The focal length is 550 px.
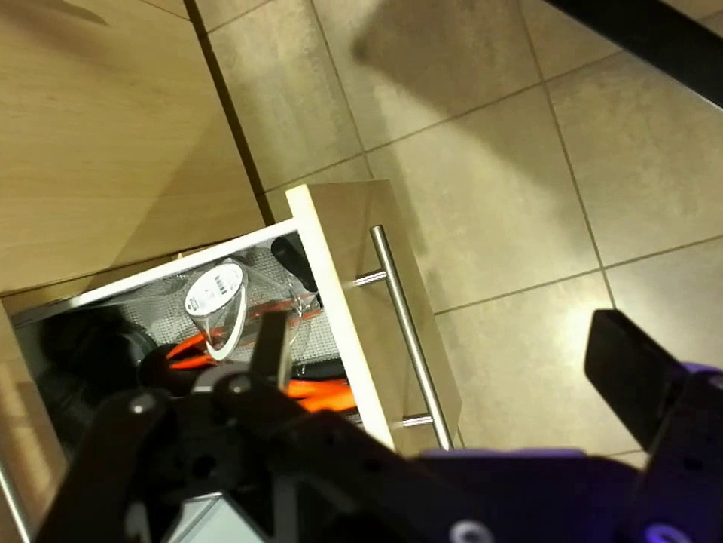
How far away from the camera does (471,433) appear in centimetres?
124.5

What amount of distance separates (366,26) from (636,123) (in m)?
0.560

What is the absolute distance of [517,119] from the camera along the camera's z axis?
110.4 centimetres

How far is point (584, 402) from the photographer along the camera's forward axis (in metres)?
1.165

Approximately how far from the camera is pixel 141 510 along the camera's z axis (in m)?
0.082

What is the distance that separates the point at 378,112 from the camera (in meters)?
1.167

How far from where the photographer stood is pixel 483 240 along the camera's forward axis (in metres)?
1.161

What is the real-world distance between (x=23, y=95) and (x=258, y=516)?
68.1 centimetres

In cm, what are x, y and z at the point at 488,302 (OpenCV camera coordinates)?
(26.8, 6.6, 118.3)

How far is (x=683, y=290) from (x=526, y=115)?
1.473 ft

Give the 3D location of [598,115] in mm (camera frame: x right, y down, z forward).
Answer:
(448, -297, 1070)

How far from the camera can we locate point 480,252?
116.7 centimetres

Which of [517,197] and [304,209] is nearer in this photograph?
[304,209]

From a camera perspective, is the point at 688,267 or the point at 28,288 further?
the point at 688,267

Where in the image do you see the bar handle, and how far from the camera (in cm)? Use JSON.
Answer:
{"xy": [411, 331], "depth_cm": 45.8}

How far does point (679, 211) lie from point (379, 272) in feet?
2.694

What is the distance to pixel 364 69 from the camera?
1.160 metres

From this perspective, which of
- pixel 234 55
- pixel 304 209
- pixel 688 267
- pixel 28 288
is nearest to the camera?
pixel 304 209
